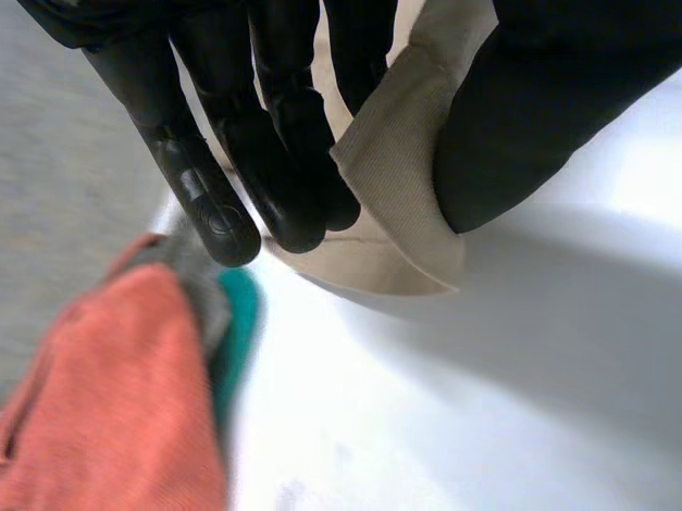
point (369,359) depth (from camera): 24.1 centimetres
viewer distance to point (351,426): 23.2 centimetres
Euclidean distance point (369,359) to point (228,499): 14.5 centimetres
